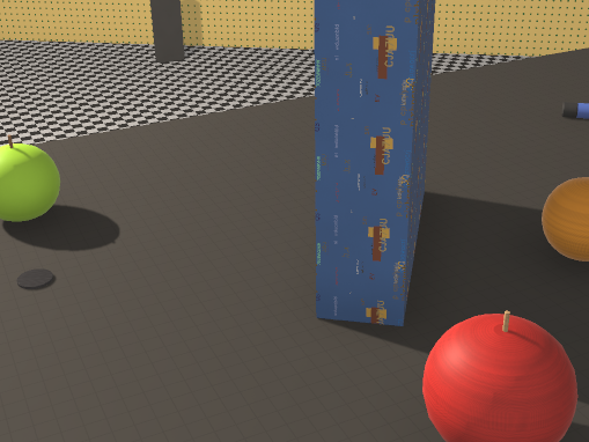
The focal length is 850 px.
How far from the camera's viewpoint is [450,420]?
0.391 meters

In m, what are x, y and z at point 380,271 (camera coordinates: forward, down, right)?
(0.504, 0.030, 0.051)

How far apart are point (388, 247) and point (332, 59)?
11.6 cm

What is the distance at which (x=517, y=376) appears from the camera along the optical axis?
37.9 cm

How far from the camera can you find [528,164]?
73.2cm

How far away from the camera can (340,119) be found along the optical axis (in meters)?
0.464

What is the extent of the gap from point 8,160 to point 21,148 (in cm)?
1.6

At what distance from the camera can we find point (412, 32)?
434mm

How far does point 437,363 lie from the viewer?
0.401 m

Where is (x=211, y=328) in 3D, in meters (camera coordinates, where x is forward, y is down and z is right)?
(0.522, 0.066, -0.051)

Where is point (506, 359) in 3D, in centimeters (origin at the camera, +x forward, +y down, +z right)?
(38.3, 6.3, 9.6)

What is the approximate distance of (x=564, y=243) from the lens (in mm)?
566

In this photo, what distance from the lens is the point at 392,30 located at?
43.6 centimetres

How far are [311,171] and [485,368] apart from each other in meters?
0.368

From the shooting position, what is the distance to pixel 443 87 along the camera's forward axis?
920 millimetres

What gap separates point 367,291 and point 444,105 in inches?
15.98

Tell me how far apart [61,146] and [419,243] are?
0.363 metres
